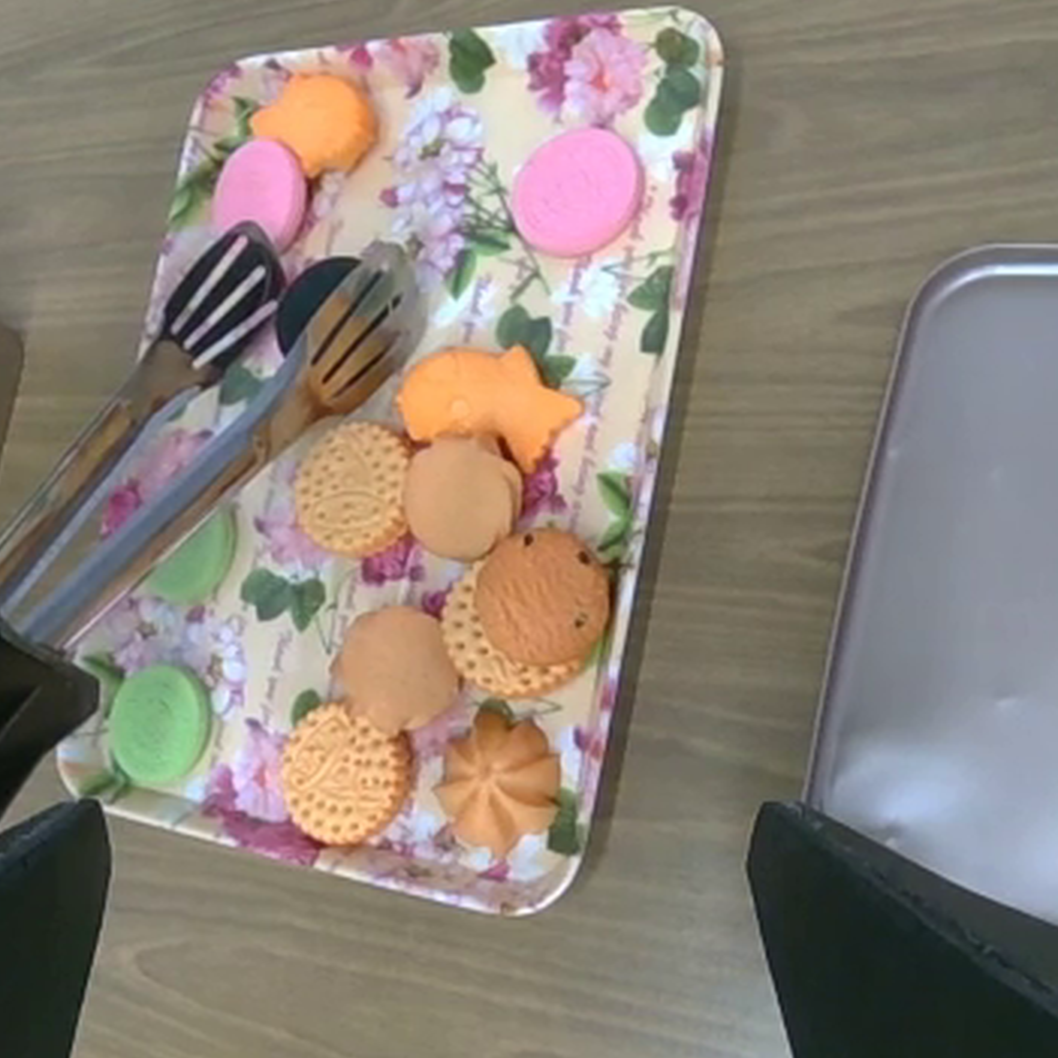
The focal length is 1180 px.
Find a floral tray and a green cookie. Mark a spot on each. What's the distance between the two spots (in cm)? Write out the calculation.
Floral tray: at (465, 97), depth ~ 42.2 cm
Green cookie: at (158, 715), depth ~ 43.4 cm
Gap across the image ~ 24.9 cm
Depth gap = 43.4 - 42.2 = 1.2 cm
Straight-line distance = sqrt(gap across the image**2 + depth gap**2) = sqrt(24.9**2 + 1.2**2) = 24.9 cm
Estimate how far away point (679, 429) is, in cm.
37.3
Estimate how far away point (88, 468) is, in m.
0.39
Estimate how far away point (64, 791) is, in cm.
46.2
